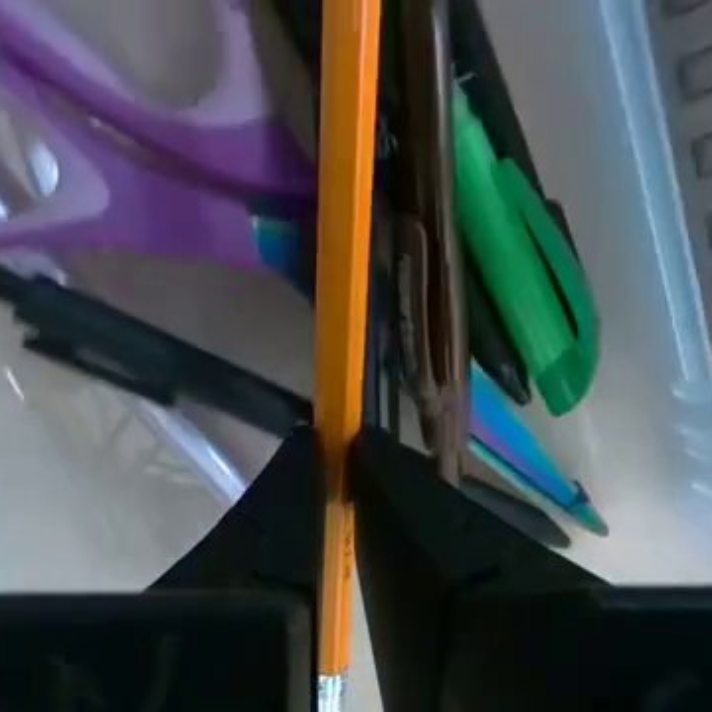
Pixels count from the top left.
With x increasing to the right across the image, is the x-coordinate of the slim yellow pen seen at (343, 256) less than that of the green pen seen at (515, 238)?
(A) yes (B) no

(A)

If a text caption were centered exactly between the slim yellow pen seen at (343, 256) and the green pen seen at (515, 238), on which side of the caption would the slim yellow pen seen at (343, 256) be: left or right?
(A) left (B) right

(A)

Suppose I mirror this picture across its horizontal axis. Would the purple-handled scissors seen at (171, 171) then appear on the left or right?
(A) left (B) right

(A)

